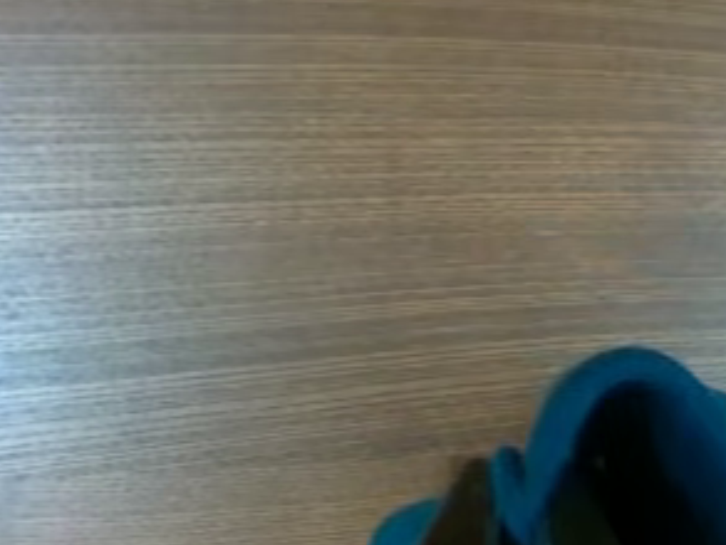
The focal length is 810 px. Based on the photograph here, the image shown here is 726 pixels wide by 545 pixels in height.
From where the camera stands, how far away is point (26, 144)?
0.35m

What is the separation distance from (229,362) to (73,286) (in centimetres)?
6.7

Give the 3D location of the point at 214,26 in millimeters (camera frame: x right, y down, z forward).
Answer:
(-61, -105, 353)

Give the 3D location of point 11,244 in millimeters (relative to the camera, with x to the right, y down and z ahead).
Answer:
(-133, -12, 344)

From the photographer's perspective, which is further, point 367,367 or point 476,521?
point 367,367

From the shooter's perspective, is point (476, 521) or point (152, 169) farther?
point (152, 169)

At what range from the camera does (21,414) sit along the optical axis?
0.34 metres

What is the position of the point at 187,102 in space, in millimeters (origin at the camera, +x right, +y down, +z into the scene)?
(-71, -71, 351)

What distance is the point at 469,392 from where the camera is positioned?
0.35 metres

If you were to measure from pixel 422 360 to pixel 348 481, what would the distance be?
0.188 feet

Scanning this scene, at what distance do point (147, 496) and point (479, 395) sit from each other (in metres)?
0.14

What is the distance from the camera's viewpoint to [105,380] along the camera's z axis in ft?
1.12

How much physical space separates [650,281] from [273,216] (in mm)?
171

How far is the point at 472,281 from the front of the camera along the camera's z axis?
353 mm

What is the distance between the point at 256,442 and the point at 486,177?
0.15 meters

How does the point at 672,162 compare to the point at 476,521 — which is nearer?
the point at 476,521

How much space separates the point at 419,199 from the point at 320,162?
0.148 ft

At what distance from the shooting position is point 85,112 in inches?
13.70

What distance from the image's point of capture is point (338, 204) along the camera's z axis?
35.1cm

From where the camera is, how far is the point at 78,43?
34.9 cm

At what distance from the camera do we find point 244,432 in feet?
1.13
